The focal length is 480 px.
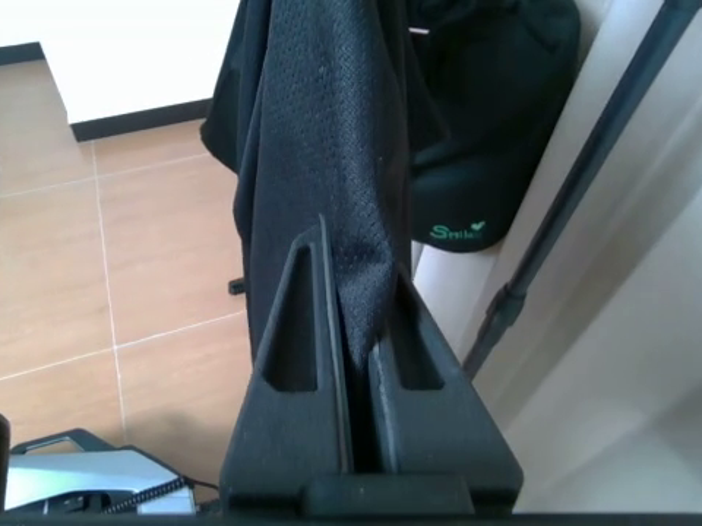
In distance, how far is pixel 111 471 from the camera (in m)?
0.868

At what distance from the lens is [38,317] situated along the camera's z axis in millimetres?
1316

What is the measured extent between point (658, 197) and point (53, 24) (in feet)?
6.214

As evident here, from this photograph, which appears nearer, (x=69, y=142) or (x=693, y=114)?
(x=693, y=114)

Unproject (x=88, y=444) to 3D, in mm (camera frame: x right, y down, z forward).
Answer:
(-540, 376, 916)

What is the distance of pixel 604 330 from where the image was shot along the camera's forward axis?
71.7cm

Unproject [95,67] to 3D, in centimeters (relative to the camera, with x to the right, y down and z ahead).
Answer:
(-98.8, -75.8, 173.0)

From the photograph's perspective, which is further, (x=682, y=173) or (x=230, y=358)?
(x=230, y=358)

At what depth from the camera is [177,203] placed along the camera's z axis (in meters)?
1.668

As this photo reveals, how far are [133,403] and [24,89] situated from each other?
176.0 cm

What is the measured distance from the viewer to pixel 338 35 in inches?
4.47

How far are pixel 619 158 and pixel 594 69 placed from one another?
0.112 m

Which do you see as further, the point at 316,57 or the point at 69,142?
the point at 69,142

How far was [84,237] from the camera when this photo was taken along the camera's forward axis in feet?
4.989

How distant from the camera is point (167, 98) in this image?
1933mm

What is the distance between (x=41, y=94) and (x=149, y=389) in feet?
5.446

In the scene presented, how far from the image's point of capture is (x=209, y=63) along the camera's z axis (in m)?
1.920

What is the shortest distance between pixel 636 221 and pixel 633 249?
0.037 metres

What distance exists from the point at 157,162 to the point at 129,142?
0.200 metres

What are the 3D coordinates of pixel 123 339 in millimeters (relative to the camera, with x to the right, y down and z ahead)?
(-657, 223, 1303)

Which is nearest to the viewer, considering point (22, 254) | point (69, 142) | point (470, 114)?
point (470, 114)

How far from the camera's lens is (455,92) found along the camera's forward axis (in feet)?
2.083

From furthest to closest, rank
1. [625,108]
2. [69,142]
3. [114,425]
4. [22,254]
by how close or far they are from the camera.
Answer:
[69,142] → [22,254] → [114,425] → [625,108]
